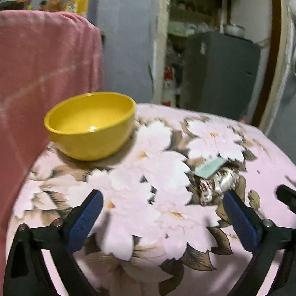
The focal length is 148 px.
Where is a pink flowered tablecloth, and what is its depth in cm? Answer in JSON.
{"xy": [137, 218], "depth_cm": 13.8}
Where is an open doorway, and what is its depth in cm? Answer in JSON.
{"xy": [209, 47], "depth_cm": 78.0}
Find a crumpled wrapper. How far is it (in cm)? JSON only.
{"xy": [219, 184], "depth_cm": 16.0}
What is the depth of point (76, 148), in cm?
15.3
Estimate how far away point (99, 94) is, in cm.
23.9
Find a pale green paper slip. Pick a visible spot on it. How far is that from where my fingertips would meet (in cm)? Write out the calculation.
Where the fingertips would meet: at (161, 188), depth: about 13.1 cm
Pale green paper slip: at (210, 166), depth: about 17.3 cm
Forward = object depth - fingertip depth = 17.3 - 13.1 = 4.2 cm
Right of the fingertips: about 6.0 cm
Down from the fingertips: about -1.4 cm
Distance = sqrt(forward^2 + right^2 + down^2) = sqrt(4.2^2 + 6.0^2 + (-1.4)^2) = 7.5 cm
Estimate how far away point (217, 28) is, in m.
1.23
